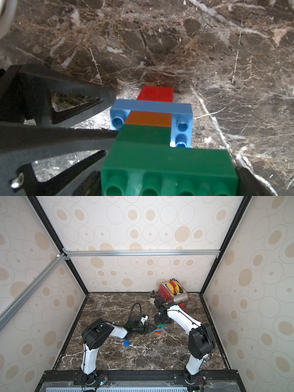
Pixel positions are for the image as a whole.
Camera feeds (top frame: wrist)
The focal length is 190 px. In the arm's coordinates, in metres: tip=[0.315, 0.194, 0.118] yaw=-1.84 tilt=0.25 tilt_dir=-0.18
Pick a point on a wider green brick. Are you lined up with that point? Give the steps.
Wider green brick: pixel (169, 192)
Spot straight below the gripper: (171, 179)
Gap right in the picture ≈ 0.000 m
Gap up in the picture ≈ 0.001 m
Picture right, in the arm's axes = (cos(yaw), sin(yaw)) = (cos(-1.84), sin(-1.84)) = (-0.266, -0.964)
Picture up, in the arm's axes = (-sin(yaw), cos(yaw)) = (0.964, -0.266)
Move = gap right · picture right + gap up · picture up = 0.000 · (-0.266, -0.964) + 0.001 · (0.964, -0.266) = (0.001, 0.000) m
Goal = tip + move = (0.315, 0.194) + (0.001, 0.000) = (0.316, 0.194) m
Distance to move = √(0.001² + 0.000²) = 0.001 m
Lined up (within 0.02 m)? 0.001 < 0.02, so yes
